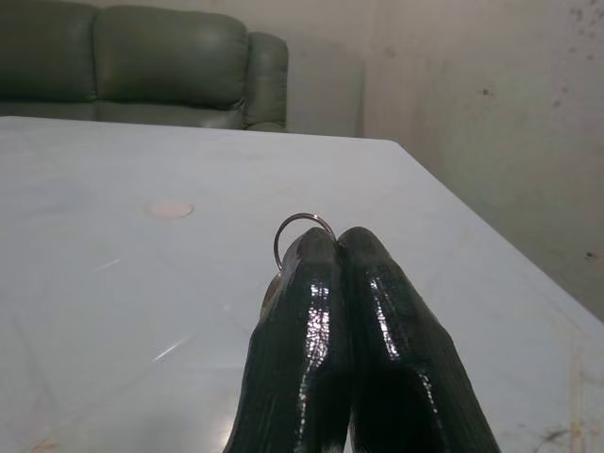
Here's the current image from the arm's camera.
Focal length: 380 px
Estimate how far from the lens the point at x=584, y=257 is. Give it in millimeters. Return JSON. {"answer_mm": 572}
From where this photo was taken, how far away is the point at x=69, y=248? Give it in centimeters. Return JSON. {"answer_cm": 32.6}
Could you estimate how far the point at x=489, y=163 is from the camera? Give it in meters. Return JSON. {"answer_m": 0.809}
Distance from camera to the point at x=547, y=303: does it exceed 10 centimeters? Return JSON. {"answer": true}
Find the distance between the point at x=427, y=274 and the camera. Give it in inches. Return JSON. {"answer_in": 13.8}
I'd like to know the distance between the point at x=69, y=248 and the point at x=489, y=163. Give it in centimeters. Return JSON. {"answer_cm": 79.0}
